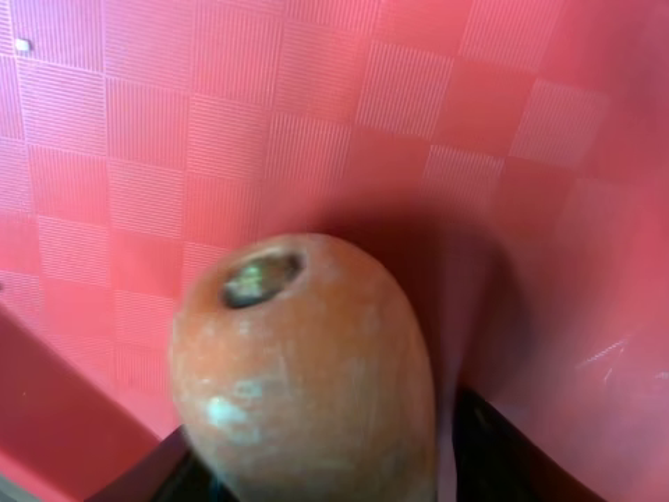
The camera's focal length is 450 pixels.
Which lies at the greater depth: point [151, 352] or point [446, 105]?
point [151, 352]
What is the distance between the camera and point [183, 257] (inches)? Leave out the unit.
3.3
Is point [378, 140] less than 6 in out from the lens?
yes
